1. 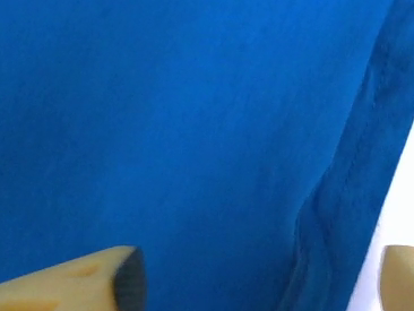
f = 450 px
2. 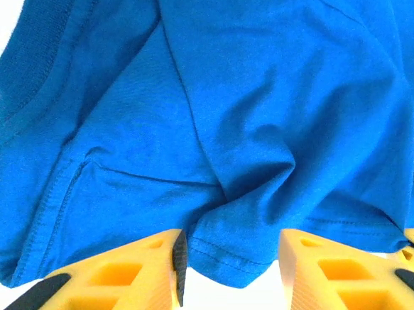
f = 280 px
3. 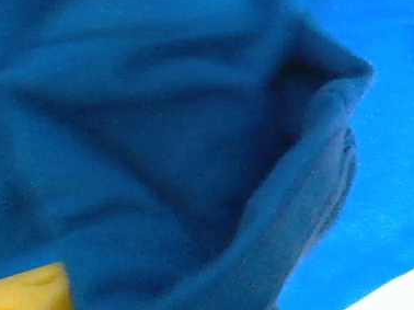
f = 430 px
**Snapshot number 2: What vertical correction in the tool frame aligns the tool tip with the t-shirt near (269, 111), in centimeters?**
Up: 1.3cm

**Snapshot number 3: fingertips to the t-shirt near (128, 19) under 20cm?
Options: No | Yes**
Yes

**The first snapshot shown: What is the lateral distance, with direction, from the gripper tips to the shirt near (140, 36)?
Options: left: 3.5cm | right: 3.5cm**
left: 3.5cm

